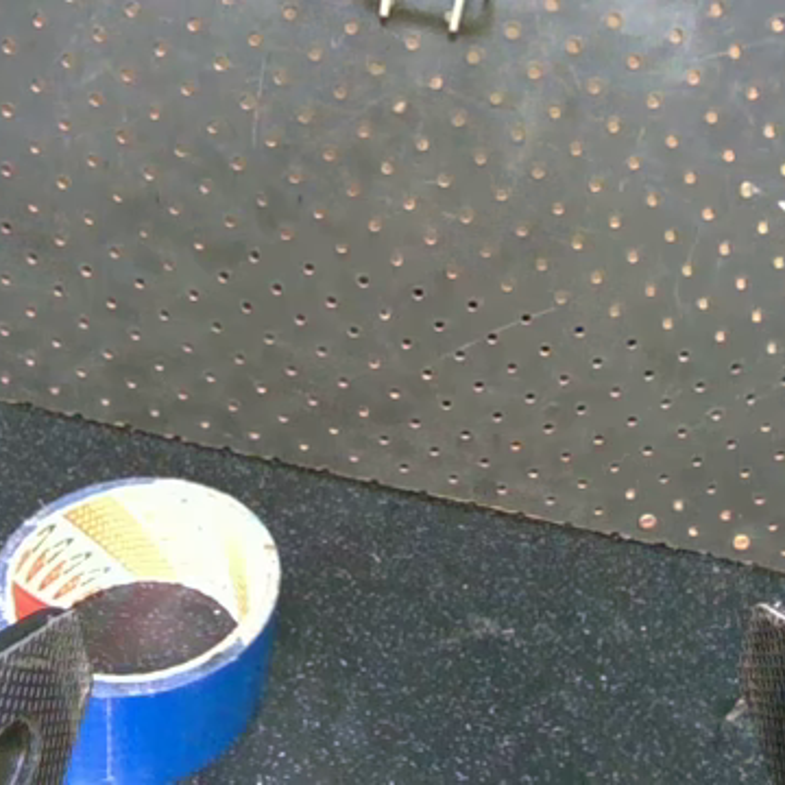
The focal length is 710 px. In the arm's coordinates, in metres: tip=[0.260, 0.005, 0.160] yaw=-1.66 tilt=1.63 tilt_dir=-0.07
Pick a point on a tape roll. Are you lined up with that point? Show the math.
Tape roll: at (138, 600)
Spot straight below the gripper: below the image
Gap right in the image ≈ -0.090 m
Gap up in the image ≈ 0.127 m
Image right, in the arm's axes = (cos(yaw), sin(yaw)) = (cos(-1.66), sin(-1.66)) = (-0.089, -0.996)
Image up, in the arm's axes = (-sin(yaw), cos(yaw)) = (0.996, -0.089)
Move = gap right * image right + gap up * image up = -0.090 * (-0.089, -0.996) + 0.127 * (0.996, -0.089) = (0.135, 0.078) m
New position = tip + move = (0.260, 0.005) + (0.135, 0.078) = (0.395, 0.083) m
Distance to move = sqrt(0.135^2 + 0.078^2) = 0.156 m
Lined up (within 0.02 m)? 0.156 >= 0.02, so no
